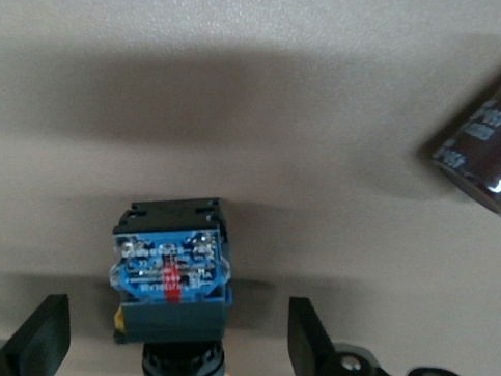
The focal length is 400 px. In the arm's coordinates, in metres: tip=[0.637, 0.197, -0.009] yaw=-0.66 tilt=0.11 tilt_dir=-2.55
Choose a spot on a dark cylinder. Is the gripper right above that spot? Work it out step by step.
Dark cylinder: at (492, 155)
Spot straight below the gripper: (182, 308)
Offset right in the image: about 0.094 m
Offset up in the image: about 0.071 m
Image right, in the arm's axes = (cos(yaw), sin(yaw)) = (cos(-0.66), sin(-0.66)) = (0.790, -0.613)
Image up, in the arm's axes = (-sin(yaw), cos(yaw)) = (0.613, 0.790)
Move = offset right * image right + offset up * image up = 0.094 * (0.790, -0.613) + 0.071 * (0.613, 0.790) = (0.118, -0.002) m
New position = tip + move = (0.637, 0.197) + (0.118, -0.002) = (0.755, 0.195) m
Length of the move = sqrt(0.118^2 + (-0.002)^2) = 0.118 m
Lined up (within 0.02 m)? 0.118 >= 0.02, so no
